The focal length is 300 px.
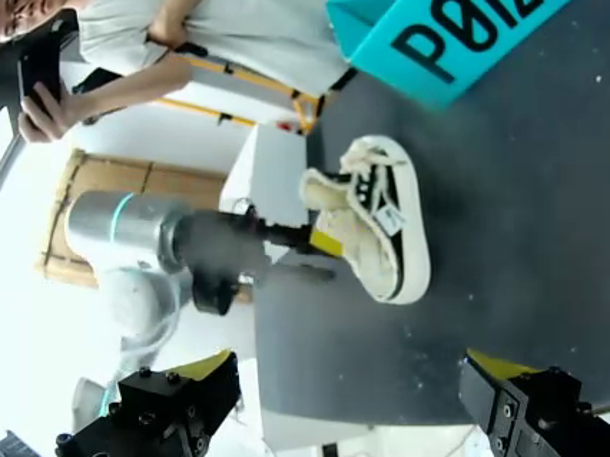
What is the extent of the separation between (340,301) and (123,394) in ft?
1.507

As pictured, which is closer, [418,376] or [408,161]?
[418,376]

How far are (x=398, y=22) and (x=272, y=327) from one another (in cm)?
71.9

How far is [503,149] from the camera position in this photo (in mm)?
272

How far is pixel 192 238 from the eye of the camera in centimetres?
31.6

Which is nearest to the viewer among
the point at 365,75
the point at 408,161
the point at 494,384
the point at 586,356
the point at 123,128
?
the point at 494,384

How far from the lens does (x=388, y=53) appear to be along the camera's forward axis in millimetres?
296

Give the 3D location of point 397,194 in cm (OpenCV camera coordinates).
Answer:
(11.7, -4.5, 37.4)

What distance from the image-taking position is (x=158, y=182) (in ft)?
5.619

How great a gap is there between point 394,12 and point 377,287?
0.319 meters

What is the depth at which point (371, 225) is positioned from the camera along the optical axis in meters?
0.339

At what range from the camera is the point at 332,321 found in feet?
1.684

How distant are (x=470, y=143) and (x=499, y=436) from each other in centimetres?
33.9

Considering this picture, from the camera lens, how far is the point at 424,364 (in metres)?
0.314

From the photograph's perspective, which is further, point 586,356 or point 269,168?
point 269,168

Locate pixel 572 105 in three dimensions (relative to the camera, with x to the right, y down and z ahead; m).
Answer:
(0.257, -0.133, 0.194)

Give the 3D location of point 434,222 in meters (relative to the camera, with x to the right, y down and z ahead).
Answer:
(0.160, -0.009, 0.350)

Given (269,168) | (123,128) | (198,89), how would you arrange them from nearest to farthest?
(269,168) → (123,128) → (198,89)

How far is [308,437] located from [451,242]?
129.0 centimetres

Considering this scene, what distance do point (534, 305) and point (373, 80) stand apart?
0.509m

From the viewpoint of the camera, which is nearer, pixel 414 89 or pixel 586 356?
pixel 586 356

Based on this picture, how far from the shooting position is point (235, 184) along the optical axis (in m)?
0.914

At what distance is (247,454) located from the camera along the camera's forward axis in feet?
4.432
